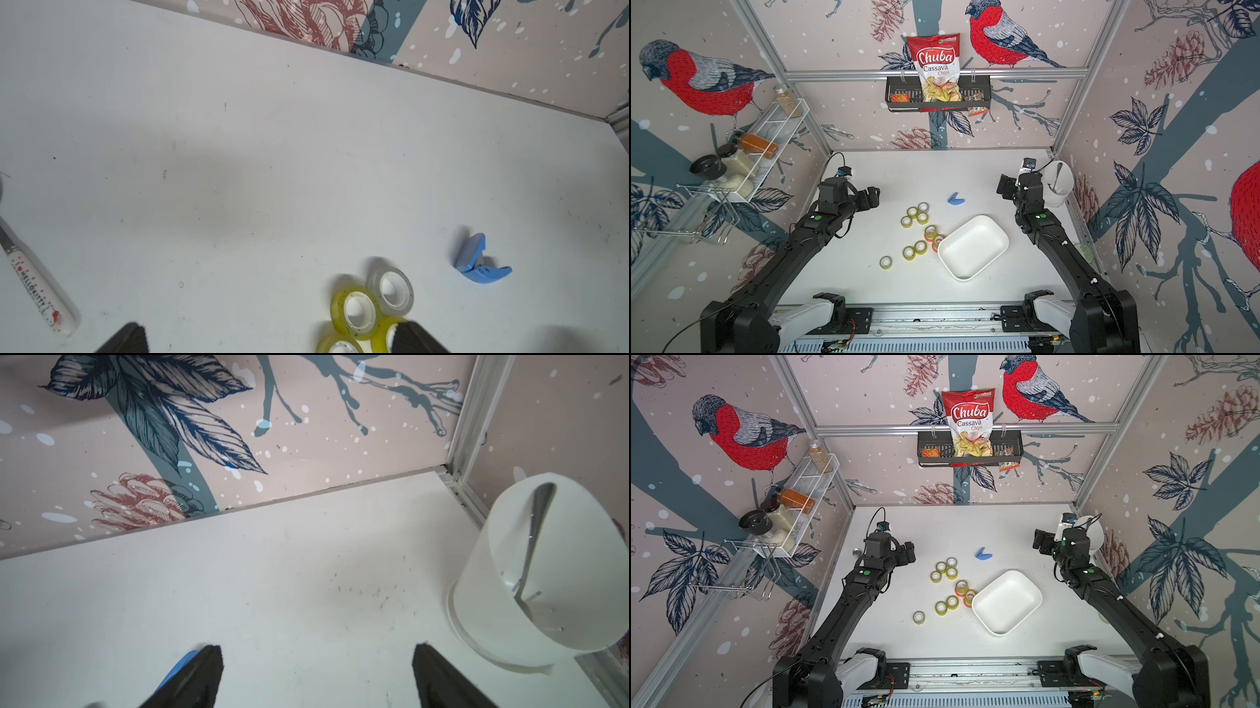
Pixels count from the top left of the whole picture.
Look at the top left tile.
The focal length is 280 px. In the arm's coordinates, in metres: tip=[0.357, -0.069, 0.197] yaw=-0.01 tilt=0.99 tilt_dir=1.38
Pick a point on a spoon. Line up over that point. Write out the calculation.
Spoon: at (10, 246)
Going straight down, the gripper lands at: (220, 336)
Error right in the image ~ -0.188 m
Error up in the image ~ 0.065 m
Image right, in the arm's axes = (cos(yaw), sin(yaw)) = (cos(-0.01), sin(-0.01)) = (1.000, -0.010)
Image up, in the arm's axes = (-sin(yaw), cos(yaw)) = (0.010, 1.000)
Move = error right * image right + error up * image up = -0.188 * (1.000, -0.010) + 0.065 * (0.010, 1.000) = (-0.187, 0.067) m
New position = tip + move = (0.357, -0.069) + (-0.187, 0.067) = (0.170, -0.002) m
Distance to move = sqrt((-0.187)**2 + 0.067**2) = 0.199 m
Lined up to begin with (within 0.02 m)? 0.199 >= 0.02, so no
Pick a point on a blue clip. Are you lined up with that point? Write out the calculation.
Blue clip: at (481, 264)
Going straight down, the gripper lands at: (220, 336)
Error right in the image ~ 0.308 m
Error up in the image ~ 0.070 m
Image right, in the arm's axes = (cos(yaw), sin(yaw)) = (cos(-0.01), sin(-0.01)) = (1.000, -0.010)
Image up, in the arm's axes = (-sin(yaw), cos(yaw)) = (0.010, 1.000)
Move = error right * image right + error up * image up = 0.308 * (1.000, -0.010) + 0.070 * (0.010, 1.000) = (0.309, 0.067) m
New position = tip + move = (0.357, -0.069) + (0.309, 0.067) = (0.666, -0.002) m
Distance to move = sqrt(0.309**2 + 0.067**2) = 0.316 m
Lined up (within 0.02 m)? 0.316 >= 0.02, so no
